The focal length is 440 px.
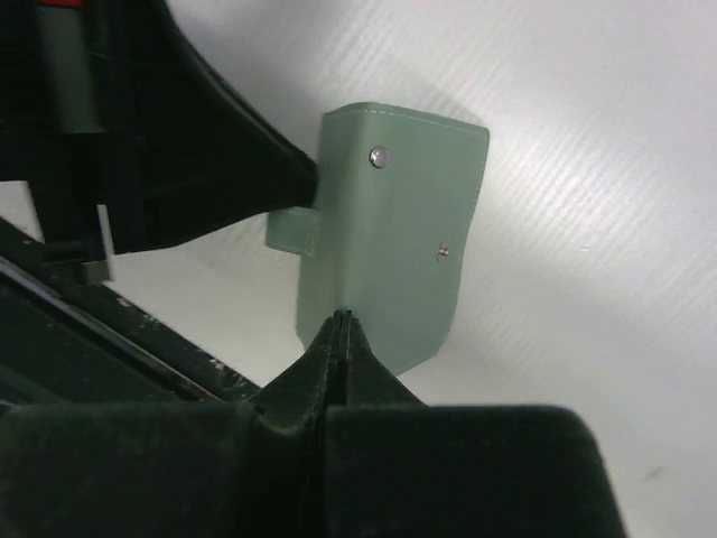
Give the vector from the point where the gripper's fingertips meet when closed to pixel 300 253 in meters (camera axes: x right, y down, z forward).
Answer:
(-0.021, -0.027, 0.046)

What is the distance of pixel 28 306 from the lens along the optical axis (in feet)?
0.782

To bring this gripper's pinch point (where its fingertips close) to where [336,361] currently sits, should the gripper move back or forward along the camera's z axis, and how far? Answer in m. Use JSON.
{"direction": "back", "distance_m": 0.044}

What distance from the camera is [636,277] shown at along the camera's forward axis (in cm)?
20.8

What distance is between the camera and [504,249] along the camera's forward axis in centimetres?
20.9

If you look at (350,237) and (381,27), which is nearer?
(350,237)

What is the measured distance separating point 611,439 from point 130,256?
27.0 cm

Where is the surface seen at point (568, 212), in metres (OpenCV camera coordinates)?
(0.096, -0.027, 0.203)

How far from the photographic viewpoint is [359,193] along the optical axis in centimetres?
16.0

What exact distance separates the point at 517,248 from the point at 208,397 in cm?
18.2

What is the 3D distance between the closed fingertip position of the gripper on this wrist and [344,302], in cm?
1.6

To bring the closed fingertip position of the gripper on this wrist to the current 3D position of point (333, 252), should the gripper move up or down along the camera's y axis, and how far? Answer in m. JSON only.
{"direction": "up", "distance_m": 0.027}

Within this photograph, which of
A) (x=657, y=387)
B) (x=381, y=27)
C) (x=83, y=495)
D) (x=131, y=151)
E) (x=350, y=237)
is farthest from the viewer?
(x=657, y=387)

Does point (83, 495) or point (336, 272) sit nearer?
point (83, 495)

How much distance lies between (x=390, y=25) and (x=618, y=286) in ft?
0.526

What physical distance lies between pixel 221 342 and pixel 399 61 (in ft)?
0.539

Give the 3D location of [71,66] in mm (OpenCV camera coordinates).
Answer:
(-67, -47, 101)

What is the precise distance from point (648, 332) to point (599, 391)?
38 mm

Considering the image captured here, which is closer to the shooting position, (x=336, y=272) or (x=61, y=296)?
(x=336, y=272)

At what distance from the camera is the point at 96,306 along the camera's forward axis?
23.5 cm

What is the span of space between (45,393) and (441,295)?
0.764ft

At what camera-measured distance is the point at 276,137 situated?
170mm

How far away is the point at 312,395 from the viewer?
0.278 feet

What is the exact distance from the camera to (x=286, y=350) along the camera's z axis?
0.232 m

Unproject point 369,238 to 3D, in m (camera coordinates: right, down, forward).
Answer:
(0.003, -0.012, 0.164)

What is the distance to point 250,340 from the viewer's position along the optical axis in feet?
0.761

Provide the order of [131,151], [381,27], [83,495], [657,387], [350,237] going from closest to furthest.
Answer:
[83,495] → [131,151] → [350,237] → [381,27] → [657,387]
